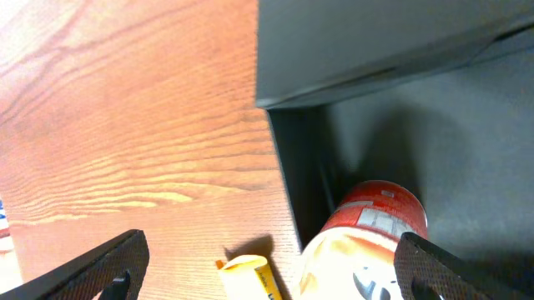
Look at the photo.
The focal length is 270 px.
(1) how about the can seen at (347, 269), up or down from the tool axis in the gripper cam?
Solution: down
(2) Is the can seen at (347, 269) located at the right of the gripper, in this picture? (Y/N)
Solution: Y.
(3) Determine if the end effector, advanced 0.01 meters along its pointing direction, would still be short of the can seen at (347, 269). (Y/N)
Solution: Y.
